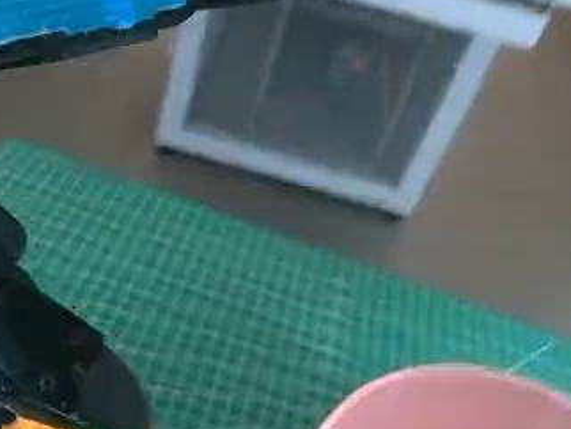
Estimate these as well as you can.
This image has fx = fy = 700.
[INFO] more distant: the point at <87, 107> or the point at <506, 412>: the point at <87, 107>
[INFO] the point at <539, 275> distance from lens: 1.77 meters
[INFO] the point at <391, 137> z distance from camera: 1.44 meters
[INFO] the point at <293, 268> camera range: 0.48 meters
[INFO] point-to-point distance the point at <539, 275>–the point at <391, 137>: 0.59 meters
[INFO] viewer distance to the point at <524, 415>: 0.34 meters
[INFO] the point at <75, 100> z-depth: 1.70 meters
